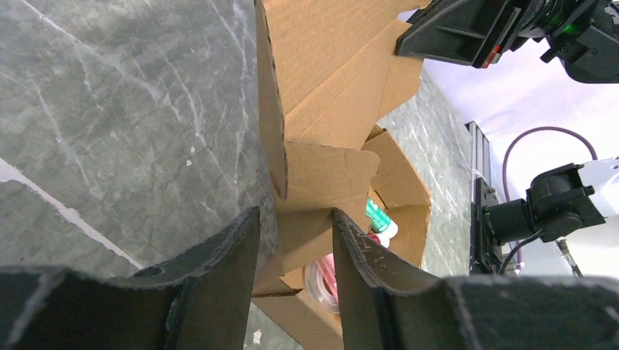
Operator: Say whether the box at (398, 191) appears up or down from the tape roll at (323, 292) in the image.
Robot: up
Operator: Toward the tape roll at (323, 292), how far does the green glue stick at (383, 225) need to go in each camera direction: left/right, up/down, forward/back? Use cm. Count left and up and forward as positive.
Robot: [5.6, -4.6, -3.8]
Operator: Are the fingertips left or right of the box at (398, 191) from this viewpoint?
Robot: left
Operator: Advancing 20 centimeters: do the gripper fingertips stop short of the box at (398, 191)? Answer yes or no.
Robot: no
